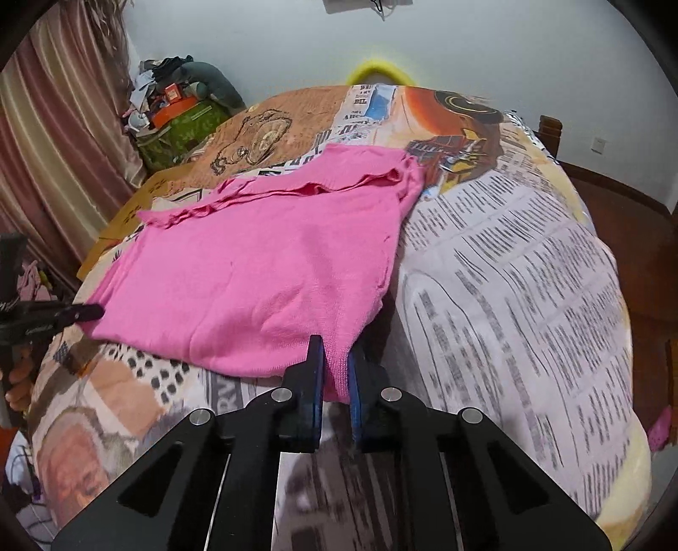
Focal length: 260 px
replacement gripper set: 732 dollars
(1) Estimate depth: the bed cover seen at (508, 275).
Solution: 5.0 inches.
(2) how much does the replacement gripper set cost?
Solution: 732 dollars
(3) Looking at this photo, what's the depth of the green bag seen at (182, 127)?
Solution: 43.0 inches.
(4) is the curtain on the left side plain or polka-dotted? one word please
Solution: striped
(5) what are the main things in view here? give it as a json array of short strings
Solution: ["pink cloth", "bed with a newspaper-print cover", "striped curtain", "black gripper jaws", "pile of stuff in the corner", "wall outlet"]
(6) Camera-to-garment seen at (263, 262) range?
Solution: 7.8 inches.
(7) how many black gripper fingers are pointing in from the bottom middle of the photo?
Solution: there are two gripper fingers there.
